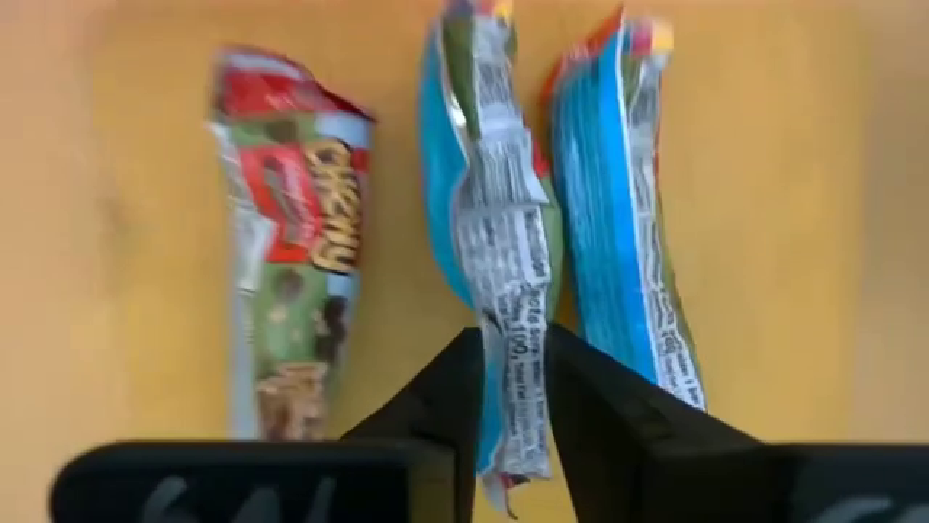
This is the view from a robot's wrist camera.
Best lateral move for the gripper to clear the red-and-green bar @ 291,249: right.
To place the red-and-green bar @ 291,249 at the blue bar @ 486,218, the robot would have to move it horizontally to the right in the image.
